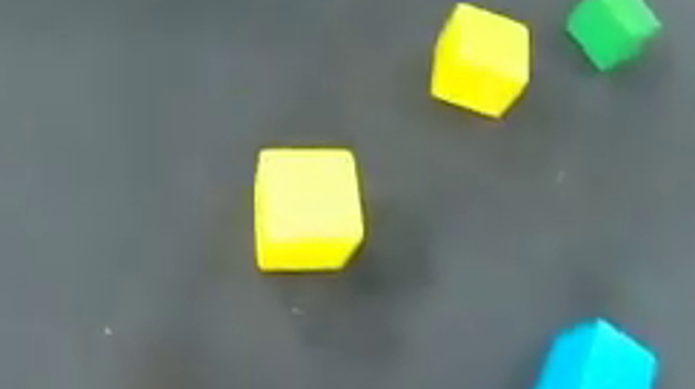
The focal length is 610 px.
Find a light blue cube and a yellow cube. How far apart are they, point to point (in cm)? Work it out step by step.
Light blue cube: at (596, 378), depth ≈ 17.8 cm
Yellow cube: at (310, 218), depth ≈ 17.9 cm
Difference in the image plane ≈ 10.6 cm
Depth difference = 17.9 - 17.8 = 0.1 cm
Straight-line distance = sqrt(difference in the image plane^2 + depth difference^2) = sqrt(10.6^2 + 0.1^2) = 10.6 cm
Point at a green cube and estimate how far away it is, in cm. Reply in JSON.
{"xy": [610, 21], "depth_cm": 24.0}
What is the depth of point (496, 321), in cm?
20.8
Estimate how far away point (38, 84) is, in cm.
21.6
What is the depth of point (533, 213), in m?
0.223
